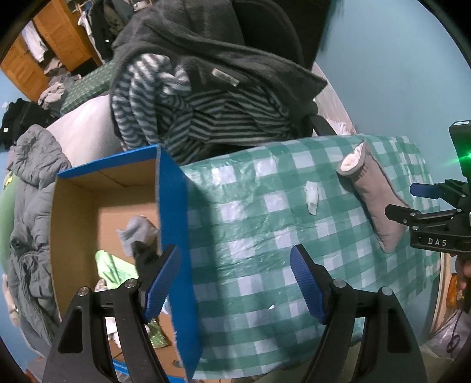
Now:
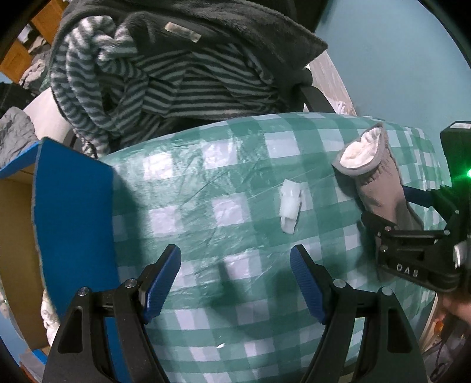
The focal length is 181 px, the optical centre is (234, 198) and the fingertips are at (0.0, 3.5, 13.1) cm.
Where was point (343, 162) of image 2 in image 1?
[342, 168]
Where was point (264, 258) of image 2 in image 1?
[299, 231]
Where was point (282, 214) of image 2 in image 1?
[308, 201]
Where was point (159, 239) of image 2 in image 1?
[228, 224]
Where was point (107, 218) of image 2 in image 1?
[184, 212]
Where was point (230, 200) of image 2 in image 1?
[275, 195]
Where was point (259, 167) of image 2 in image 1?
[290, 174]
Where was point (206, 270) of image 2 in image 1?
[262, 243]
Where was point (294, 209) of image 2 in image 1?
[315, 198]
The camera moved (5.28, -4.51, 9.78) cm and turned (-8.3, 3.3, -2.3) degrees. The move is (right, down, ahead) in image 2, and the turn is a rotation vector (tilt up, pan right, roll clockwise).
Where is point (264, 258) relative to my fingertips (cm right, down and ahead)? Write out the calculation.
Match in image 1: (299, 231)
Lens distortion: small
Corrected for the turn = (299, 231) rotated by (8.3, -3.3, 2.3) degrees = (286, 206)
Parallax in y = 206 − 258 = -52 px
Pixels from centre = 206 − 198 = 8 px
Depth = (focal length × move down − pixels from centre × move ahead) ÷ parallax = (181 × (-4.51) − 8 × 9.78) ÷ (-52) = (-816.31 − 78.24) ÷ (-52) = -894.55 ÷ (-52) = 17.2 cm
Right of the camera ≈ 3.0 cm
Down from the camera ≈ 6.0 cm
From the fingertips = (right, down, depth) − fingertips = (3.0, 6.0, 17.2) − (0.0, 3.5, 13.1) = (3.0, 2.5, 4.1) cm
Between the fingers? no
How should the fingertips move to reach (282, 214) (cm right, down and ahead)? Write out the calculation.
Match in image 1: (308, 201)
Lens distortion: small
Corrected for the turn = (308, 201) rotated by (8.3, -3.3, 2.3) degrees = (297, 178)
Parallax in y = 178 − 214 = -36 px
Pixels from centre = 178 − 198 = -20 px
Depth = (focal length × move down − pixels from centre × move ahead) ÷ parallax = (181 × (-4.51) − (-20) × 9.78) ÷ (-36) = (-816.31 − (-195.6)) ÷ (-36) = -620.71 ÷ (-36) = 17.2 cm
Right of the camera = (x − centre x) × depth ÷ focal length = (282 − 234) × 17.2 ÷ 181 = 4.6 cm
Down from the camera = (y − centre y) × depth ÷ focal length = (214 − 198) × 17.2 ÷ 181 = 1.5 cm
From the fingertips = (right, down, depth) − fingertips = (4.6, 1.5, 17.2) − (0.0, 3.5, 13.1) = (4.6, -2.0, 4.1) cm
Between the fingers? no
